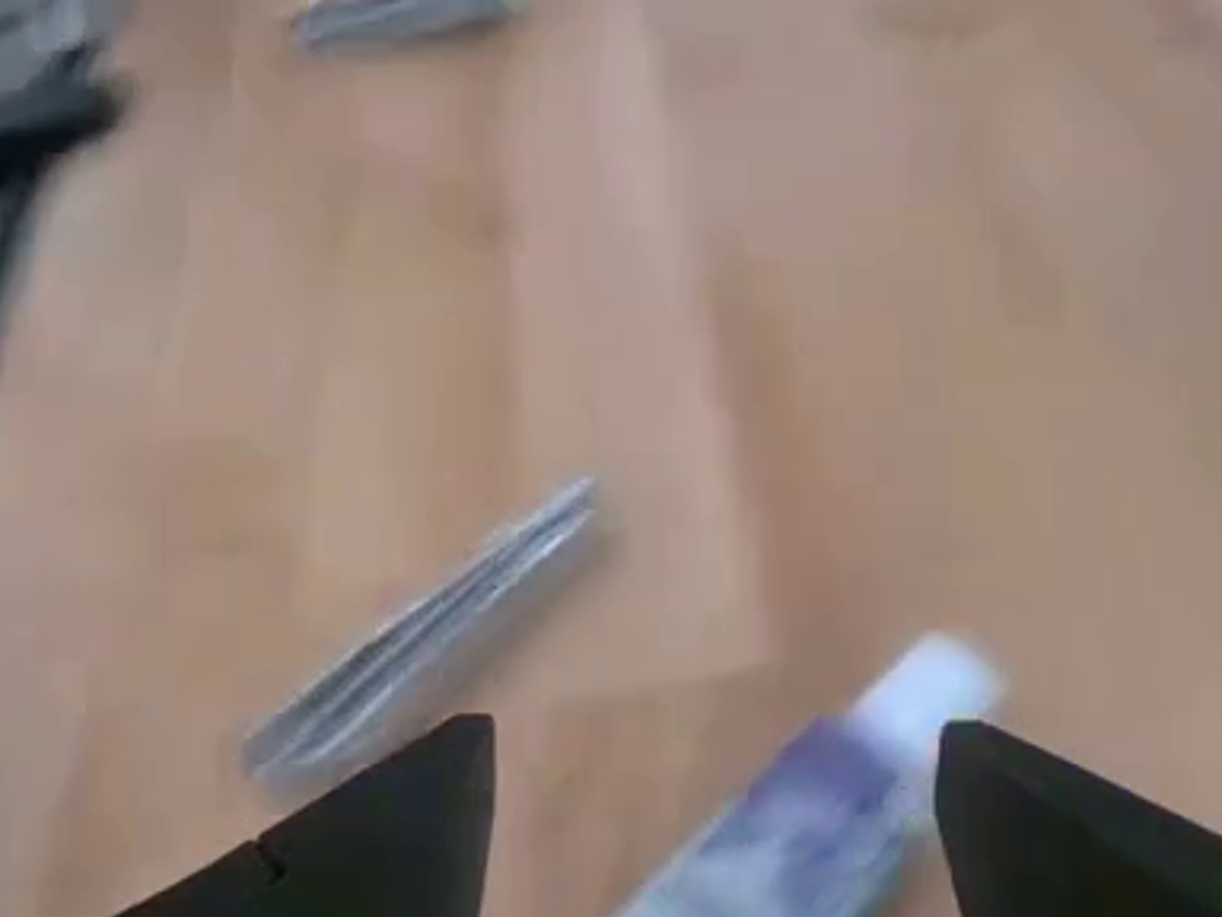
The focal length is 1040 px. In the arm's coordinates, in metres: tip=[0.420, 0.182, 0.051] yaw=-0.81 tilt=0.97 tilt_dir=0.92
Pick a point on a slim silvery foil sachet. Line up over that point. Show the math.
Slim silvery foil sachet: pixel (418, 625)
Where the gripper would land: (783, 879)
Gap right in the image: about -0.064 m
Gap up in the image: about 0.054 m
Image right, in the arm's axes = (cos(yaw), sin(yaw)) = (cos(-0.81), sin(-0.81)) = (0.689, -0.724)
Image up, in the arm's axes = (-sin(yaw), cos(yaw)) = (0.724, 0.689)
Move = gap right * image right + gap up * image up = -0.064 * (0.689, -0.724) + 0.054 * (0.724, 0.689) = (-0.005, 0.084) m
New position = tip + move = (0.420, 0.182) + (-0.005, 0.084) = (0.415, 0.266) m
Length of the move = sqrt((-0.005)^2 + 0.084^2) = 0.084 m
Lined up before the move (within 0.02 m)? 0.084 >= 0.02, so no
